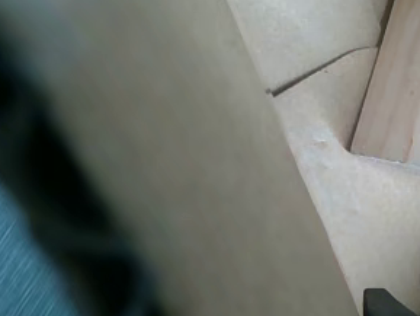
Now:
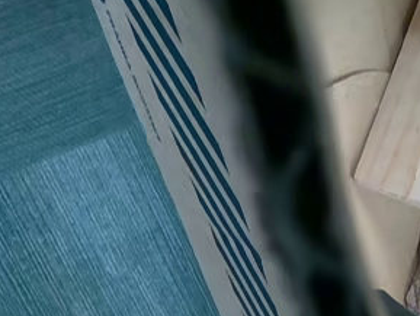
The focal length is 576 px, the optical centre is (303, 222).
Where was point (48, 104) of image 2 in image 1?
out of view
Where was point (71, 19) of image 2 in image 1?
out of view
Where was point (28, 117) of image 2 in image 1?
out of view
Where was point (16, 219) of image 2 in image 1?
out of view
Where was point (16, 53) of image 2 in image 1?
out of view
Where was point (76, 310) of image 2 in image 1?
out of view
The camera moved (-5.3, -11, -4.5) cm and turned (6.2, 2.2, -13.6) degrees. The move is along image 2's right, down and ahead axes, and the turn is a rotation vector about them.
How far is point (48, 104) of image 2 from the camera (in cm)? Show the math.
Same point in image 1: out of view, so can't triangulate
Depth by eye ≈ 18.4 cm
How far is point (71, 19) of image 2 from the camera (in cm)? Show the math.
Same point in image 1: out of view, so can't triangulate
Depth by eye ≈ 18.6 cm
